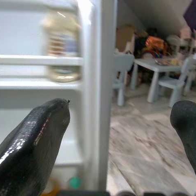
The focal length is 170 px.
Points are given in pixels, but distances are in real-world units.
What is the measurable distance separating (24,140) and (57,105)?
2.4 centimetres

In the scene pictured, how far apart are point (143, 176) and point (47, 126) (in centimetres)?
115.9

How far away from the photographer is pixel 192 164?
0.081 m

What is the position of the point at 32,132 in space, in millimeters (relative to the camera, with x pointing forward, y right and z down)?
(64, -25, 13)

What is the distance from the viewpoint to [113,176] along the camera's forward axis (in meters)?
1.065

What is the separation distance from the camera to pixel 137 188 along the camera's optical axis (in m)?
1.003

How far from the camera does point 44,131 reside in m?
0.069

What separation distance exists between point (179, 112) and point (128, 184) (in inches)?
42.65

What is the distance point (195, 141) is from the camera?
75 millimetres

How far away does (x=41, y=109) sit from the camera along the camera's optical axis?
7.5 centimetres

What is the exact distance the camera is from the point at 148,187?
100.7 centimetres

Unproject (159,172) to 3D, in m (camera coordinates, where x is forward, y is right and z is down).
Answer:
(1.086, 0.411, 0.503)

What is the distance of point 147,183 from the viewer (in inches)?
40.48

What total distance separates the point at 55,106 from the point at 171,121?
71 mm

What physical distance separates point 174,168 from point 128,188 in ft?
1.207

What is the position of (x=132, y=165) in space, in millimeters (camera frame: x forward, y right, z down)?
(1133, 239, 469)

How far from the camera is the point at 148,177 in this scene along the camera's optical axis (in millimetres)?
1058
